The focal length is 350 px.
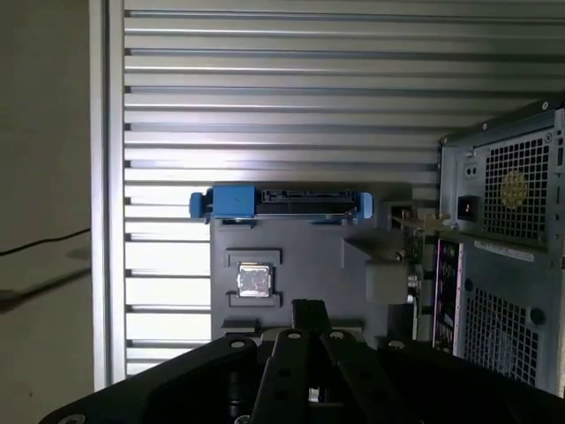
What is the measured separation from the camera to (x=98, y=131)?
36.7 cm

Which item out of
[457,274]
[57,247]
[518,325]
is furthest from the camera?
[57,247]

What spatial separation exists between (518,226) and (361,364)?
9.61 inches

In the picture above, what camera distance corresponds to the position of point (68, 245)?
1.146m

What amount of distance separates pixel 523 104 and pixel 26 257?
54.45 inches

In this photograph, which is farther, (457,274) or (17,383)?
(17,383)

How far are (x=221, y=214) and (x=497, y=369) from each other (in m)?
0.243

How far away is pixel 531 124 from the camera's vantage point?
0.810 ft

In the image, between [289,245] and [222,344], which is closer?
[222,344]

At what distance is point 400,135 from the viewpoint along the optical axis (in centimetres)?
37.4

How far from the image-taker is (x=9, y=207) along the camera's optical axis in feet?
3.760

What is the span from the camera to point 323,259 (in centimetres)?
37.2

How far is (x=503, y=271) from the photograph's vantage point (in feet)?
0.862

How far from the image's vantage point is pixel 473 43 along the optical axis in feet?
1.212

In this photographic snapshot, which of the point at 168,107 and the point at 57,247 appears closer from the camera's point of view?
the point at 168,107

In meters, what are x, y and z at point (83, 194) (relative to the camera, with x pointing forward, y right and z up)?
(1.143, -0.660, 0.071)

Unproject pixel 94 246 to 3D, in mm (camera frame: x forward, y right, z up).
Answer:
(372, -203, -33)

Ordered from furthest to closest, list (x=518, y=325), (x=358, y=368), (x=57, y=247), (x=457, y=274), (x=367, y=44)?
1. (x=57, y=247)
2. (x=367, y=44)
3. (x=457, y=274)
4. (x=518, y=325)
5. (x=358, y=368)

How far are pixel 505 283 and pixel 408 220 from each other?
0.282ft

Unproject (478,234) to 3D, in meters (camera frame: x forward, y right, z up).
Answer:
(0.322, 0.181, -0.017)

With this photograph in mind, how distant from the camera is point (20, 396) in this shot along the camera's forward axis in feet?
3.862

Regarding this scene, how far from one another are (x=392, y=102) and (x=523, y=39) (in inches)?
6.13

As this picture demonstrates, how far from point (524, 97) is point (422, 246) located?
0.733 ft
